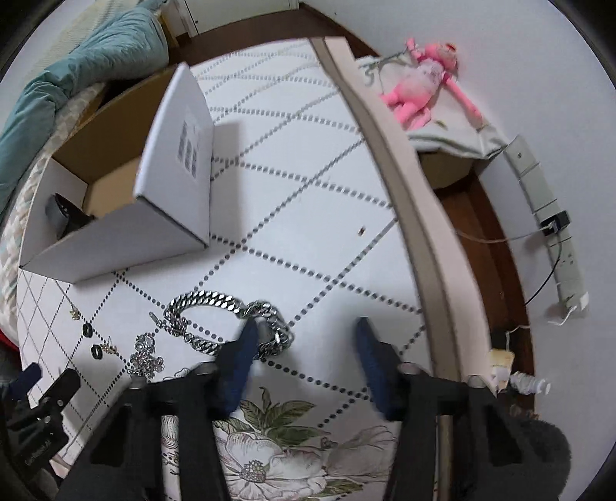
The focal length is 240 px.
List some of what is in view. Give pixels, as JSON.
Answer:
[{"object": "chain bracelet", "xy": [215, 312]}]

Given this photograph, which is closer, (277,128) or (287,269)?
(287,269)

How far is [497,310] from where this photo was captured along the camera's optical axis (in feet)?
1.70

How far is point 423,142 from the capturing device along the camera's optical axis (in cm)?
39.1

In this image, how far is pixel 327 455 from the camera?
0.11 meters

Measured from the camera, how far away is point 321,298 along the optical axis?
134mm

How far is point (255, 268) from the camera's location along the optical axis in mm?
141

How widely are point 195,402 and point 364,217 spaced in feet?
0.43

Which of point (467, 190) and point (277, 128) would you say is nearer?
point (277, 128)

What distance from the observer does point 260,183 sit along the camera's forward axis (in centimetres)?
15.5

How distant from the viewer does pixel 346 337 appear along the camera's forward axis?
0.13 m

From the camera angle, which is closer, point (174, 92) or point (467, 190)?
point (174, 92)

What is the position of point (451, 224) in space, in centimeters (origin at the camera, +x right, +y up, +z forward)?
(41.7, 10.8, 58.6)

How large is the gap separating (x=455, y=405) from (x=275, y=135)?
196 millimetres

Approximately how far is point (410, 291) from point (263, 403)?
0.11m

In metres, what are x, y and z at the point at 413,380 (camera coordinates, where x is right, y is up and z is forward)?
(0.036, -0.040, 0.067)

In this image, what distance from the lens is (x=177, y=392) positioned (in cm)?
6.0

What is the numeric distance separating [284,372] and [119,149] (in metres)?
0.24
